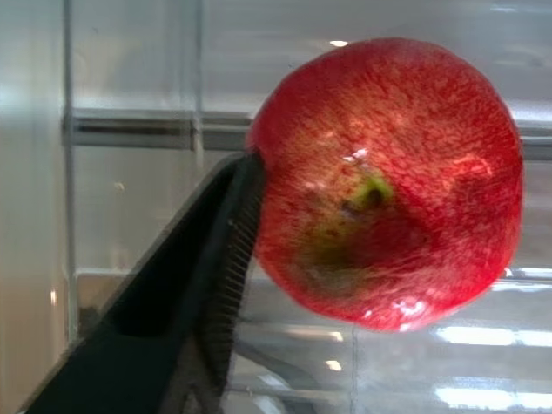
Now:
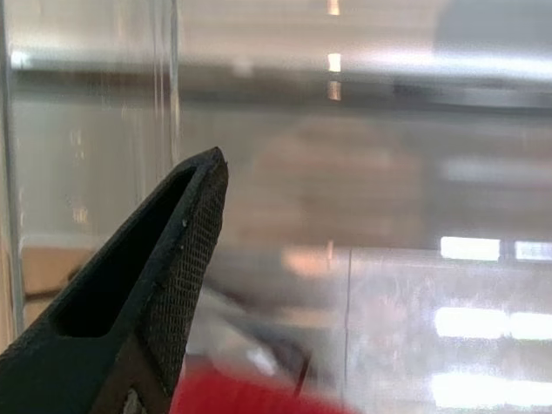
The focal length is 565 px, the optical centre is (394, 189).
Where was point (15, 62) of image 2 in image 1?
[76, 116]
